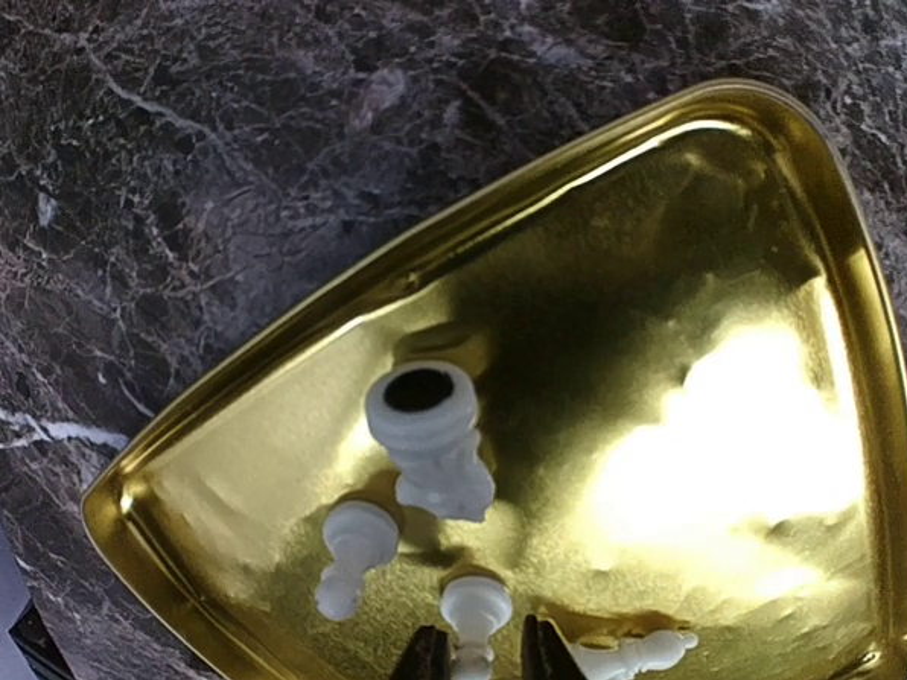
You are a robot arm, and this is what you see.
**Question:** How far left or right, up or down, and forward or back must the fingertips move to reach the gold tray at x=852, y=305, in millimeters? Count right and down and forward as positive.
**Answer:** [60, -68, 6]

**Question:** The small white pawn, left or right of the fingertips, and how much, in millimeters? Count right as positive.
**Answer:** -2

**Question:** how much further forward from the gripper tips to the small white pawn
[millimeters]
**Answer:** 12

